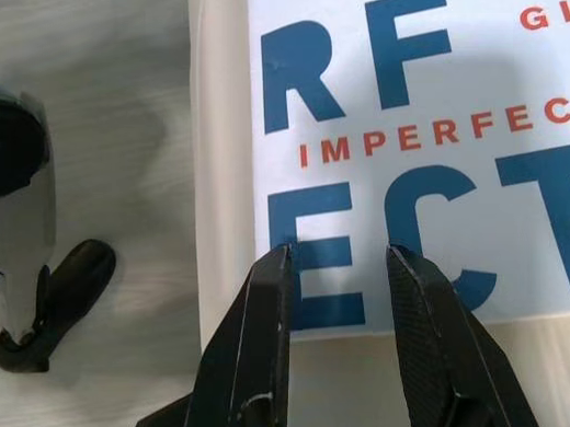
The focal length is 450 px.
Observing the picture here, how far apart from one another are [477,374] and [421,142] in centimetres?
6.6

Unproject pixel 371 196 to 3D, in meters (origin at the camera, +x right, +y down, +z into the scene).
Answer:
(0.023, -0.004, 0.118)

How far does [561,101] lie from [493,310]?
5.5cm

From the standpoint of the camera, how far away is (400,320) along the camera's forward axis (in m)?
0.094

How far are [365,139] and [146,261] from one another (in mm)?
509

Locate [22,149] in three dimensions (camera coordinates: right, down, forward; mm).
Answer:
(-208, -51, 363)

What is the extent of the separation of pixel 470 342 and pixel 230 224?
0.257 ft

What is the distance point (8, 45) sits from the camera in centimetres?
77.7

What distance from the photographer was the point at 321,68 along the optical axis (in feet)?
0.433

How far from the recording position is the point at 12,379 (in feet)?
1.838

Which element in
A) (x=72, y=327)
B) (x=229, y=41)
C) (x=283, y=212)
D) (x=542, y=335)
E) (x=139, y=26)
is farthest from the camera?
(x=139, y=26)

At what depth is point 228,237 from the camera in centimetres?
13.3

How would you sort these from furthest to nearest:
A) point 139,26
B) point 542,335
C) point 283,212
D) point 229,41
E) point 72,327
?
point 139,26, point 72,327, point 229,41, point 283,212, point 542,335

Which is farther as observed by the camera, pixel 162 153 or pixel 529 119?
pixel 162 153

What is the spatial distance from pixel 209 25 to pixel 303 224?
89 millimetres

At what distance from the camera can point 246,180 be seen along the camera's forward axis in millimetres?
134

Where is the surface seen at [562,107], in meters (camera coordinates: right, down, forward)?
(0.069, -0.026, 0.109)

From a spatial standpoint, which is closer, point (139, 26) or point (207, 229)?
point (207, 229)

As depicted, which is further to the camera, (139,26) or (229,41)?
(139,26)

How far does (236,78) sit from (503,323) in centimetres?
10.8

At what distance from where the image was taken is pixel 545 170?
106mm

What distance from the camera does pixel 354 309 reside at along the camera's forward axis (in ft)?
0.361

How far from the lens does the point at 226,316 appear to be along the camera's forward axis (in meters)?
0.080
